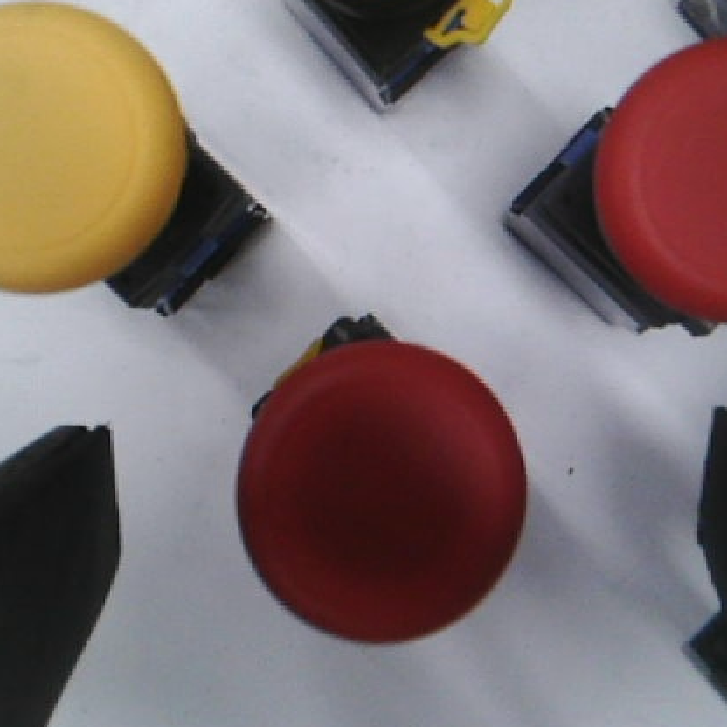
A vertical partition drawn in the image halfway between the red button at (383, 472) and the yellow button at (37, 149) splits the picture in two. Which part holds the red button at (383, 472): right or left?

right

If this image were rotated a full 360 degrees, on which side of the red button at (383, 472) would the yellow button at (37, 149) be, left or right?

left

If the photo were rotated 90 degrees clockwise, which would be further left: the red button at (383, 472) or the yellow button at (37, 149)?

the red button

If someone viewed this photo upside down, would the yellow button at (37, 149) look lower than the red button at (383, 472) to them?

yes

